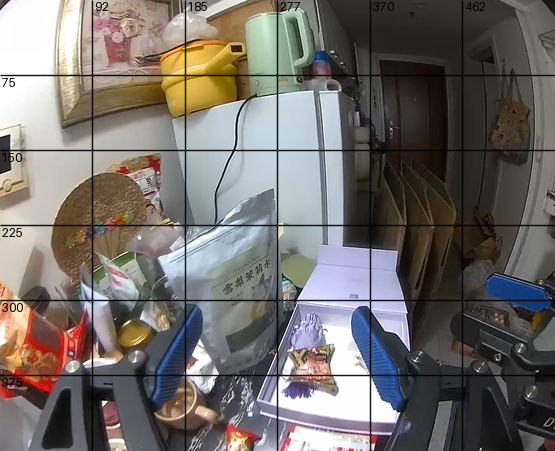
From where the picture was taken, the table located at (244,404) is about 12.3 inches away.
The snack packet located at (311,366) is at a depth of 12.9 inches.
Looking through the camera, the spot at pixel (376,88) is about 98.8 inches away.
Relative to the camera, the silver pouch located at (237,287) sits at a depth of 12.8 inches.
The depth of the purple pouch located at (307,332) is 15.8 inches.
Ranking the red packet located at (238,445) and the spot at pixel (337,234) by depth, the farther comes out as the spot at pixel (337,234).
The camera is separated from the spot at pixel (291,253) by 27.6 inches.
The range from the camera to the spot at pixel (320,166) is 22.0 inches.
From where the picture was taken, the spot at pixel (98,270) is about 15.9 inches away.
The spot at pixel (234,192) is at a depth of 27.0 inches.
